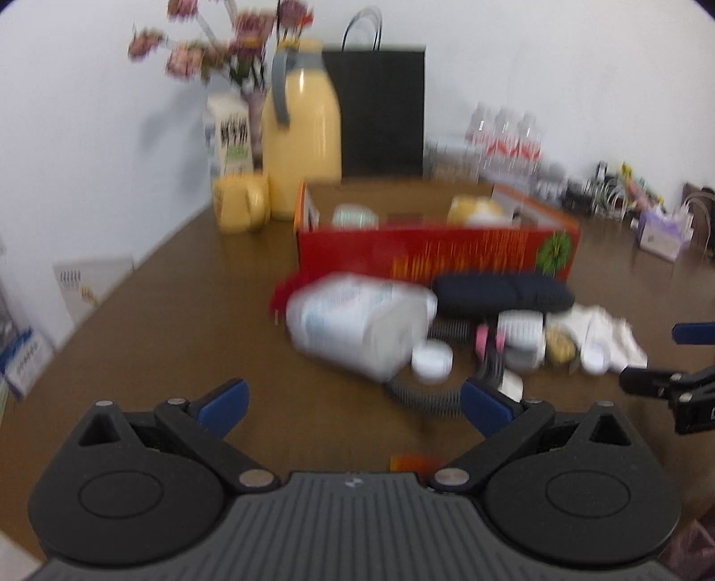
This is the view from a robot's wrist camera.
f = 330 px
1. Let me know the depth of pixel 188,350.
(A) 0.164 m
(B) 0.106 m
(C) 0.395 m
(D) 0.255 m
(D) 0.255 m
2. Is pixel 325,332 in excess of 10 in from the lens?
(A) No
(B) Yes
(A) No
